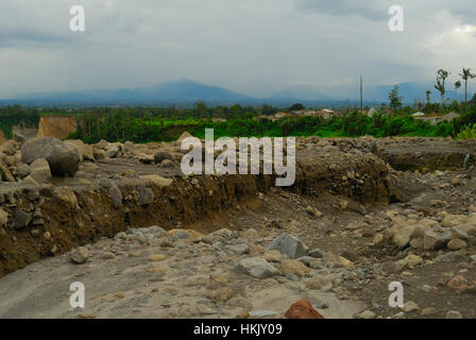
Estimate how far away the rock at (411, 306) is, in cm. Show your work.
Edge pixels: (402, 307), (419, 307)
True size ≈ 10.9 cm
Size in the image = 419 - 402 = 17 px
Focal length ≈ 450 px
Distance from the camera = focal length * true size / size in the image = 450 * 10.9 / 17 = 288.5 cm
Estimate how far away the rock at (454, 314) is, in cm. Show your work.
Edge pixels: (445, 314), (462, 315)
True size ≈ 10.2 cm
Size in the image = sqrt((462 - 445)^2 + (315 - 314)^2) = 17 px
Distance from the camera = focal length * true size / size in the image = 450 * 10.2 / 17 = 270.0 cm
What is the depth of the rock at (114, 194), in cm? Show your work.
Edge pixels: (112, 184), (120, 207)
True size ≈ 29.5 cm
Size in the image = sqrt((120 - 112)^2 + (207 - 184)^2) = 24 px
Distance from the camera = focal length * true size / size in the image = 450 * 29.5 / 24 = 553.1 cm
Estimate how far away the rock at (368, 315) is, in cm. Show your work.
Edge pixels: (357, 316), (376, 315)
True size ≈ 12.2 cm
Size in the image = sqrt((376 - 357)^2 + (316 - 315)^2) = 19 px
Distance from the camera = focal length * true size / size in the image = 450 * 12.2 / 19 = 288.9 cm
